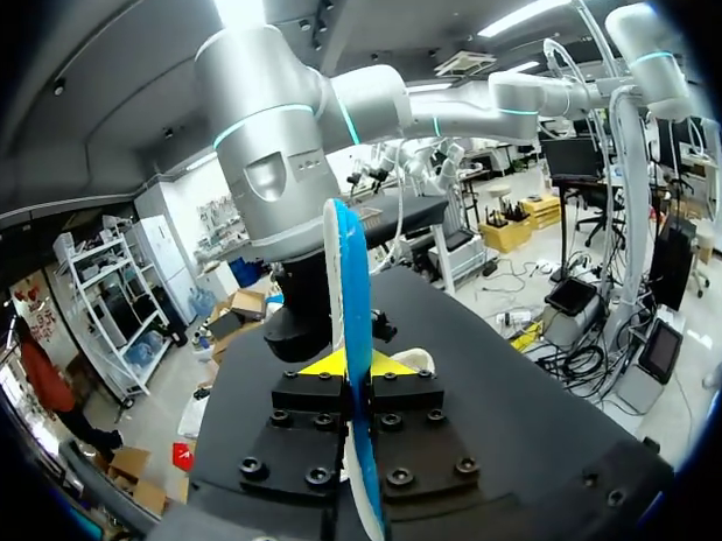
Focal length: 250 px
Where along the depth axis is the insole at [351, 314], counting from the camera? 0.09 meters from the camera.
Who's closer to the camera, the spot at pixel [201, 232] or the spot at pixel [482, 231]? Closer: the spot at pixel [482, 231]
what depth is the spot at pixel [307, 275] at 0.22 meters or so.
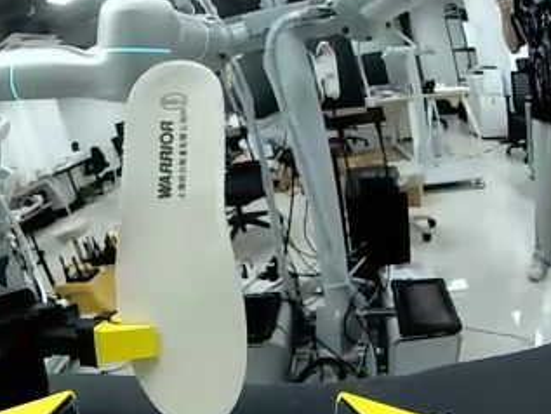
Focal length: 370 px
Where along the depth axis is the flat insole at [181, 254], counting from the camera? 0.22 meters from the camera.
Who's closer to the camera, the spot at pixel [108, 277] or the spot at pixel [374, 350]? Closer: the spot at pixel [374, 350]
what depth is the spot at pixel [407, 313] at 1.03 meters or so.
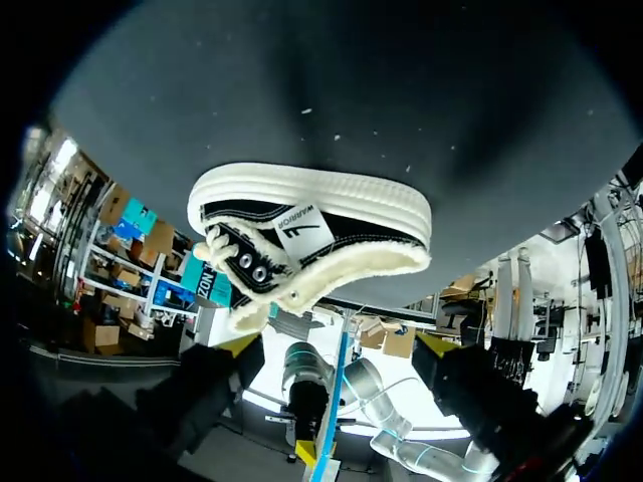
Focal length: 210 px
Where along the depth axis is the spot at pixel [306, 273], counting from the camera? 0.14 meters from the camera.
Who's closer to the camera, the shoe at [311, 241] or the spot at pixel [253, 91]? Closer: the spot at pixel [253, 91]
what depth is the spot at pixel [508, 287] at 1.20 meters or so.
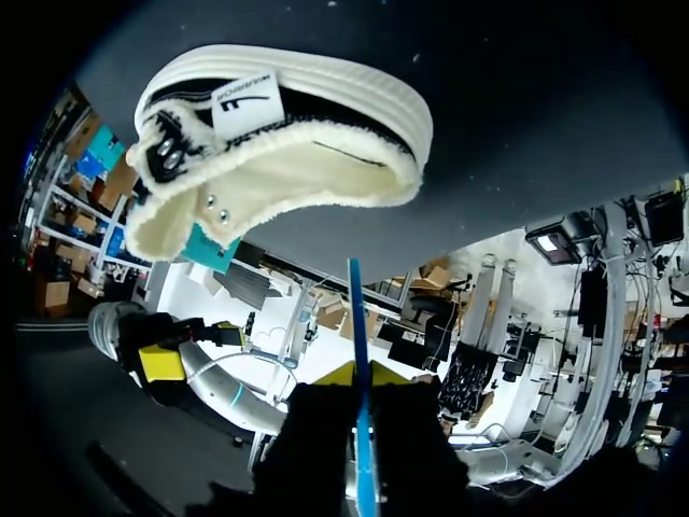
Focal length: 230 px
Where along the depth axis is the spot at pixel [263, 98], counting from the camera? 0.07 meters from the camera.
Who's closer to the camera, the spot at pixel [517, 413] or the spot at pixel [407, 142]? Closer: the spot at pixel [407, 142]
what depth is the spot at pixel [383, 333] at 3.08 meters or so.
